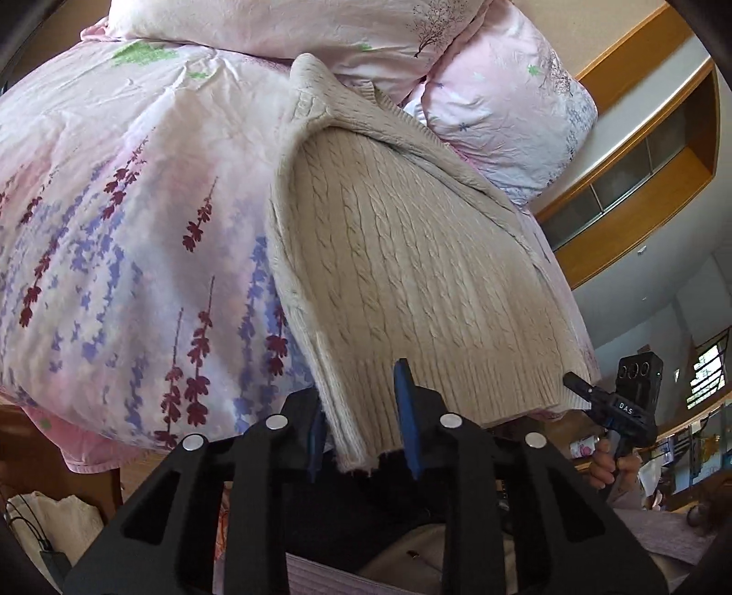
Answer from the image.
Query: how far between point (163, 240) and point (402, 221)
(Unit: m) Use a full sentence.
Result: The segment joining point (163, 240) and point (402, 221) has a length of 0.171 m.
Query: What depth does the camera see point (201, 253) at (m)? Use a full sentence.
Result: In this image, the depth of point (201, 253) is roughly 0.113 m.
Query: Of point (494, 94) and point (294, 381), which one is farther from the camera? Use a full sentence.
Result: Between point (294, 381) and point (494, 94), the more distant from the lens is point (494, 94).
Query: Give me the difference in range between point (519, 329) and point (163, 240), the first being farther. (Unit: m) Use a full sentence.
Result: The distance from the camera to point (519, 329) minus the distance to point (163, 240) comes out to 0.160 m.
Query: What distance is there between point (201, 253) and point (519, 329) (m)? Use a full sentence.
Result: Taking depth into account, point (201, 253) and point (519, 329) are 0.279 m apart.
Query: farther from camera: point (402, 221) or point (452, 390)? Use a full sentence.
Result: Of the two, point (402, 221) and point (452, 390), the farther is point (402, 221).
